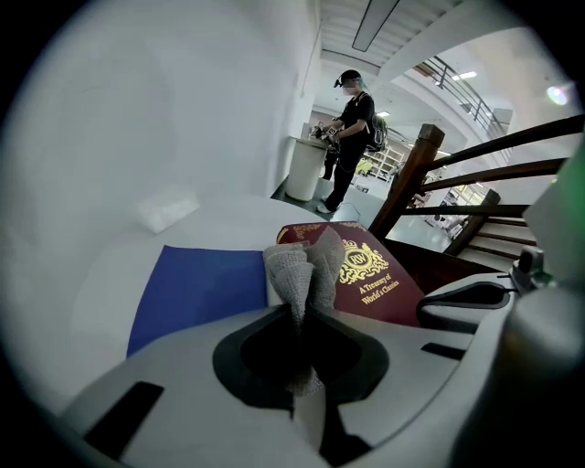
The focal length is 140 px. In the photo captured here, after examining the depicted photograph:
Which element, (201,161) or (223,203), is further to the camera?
(201,161)

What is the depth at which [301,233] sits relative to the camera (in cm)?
18.6

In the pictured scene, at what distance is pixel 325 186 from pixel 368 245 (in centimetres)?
255.3

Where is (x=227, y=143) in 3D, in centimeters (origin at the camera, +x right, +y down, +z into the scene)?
(-29.2, -40.1, 50.1)

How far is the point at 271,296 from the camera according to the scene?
15.5 centimetres

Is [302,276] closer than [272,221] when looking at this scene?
Yes

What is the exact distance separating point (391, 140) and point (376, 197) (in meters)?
3.790

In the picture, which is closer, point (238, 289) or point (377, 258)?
point (238, 289)

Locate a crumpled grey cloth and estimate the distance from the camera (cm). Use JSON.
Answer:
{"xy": [305, 267], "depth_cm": 10.4}

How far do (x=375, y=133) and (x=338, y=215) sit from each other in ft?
3.401

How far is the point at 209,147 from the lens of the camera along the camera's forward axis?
16.17 inches

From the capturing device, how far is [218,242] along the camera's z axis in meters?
0.194

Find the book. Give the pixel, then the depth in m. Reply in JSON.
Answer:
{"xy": [377, 286], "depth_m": 0.147}

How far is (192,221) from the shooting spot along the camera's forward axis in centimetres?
21.0

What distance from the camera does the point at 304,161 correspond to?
149.1 centimetres

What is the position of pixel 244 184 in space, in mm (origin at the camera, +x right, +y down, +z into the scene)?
(-312, -326, 808)

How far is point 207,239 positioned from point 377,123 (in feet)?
5.612

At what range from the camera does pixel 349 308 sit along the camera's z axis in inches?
5.08

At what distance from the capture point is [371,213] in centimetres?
214.0
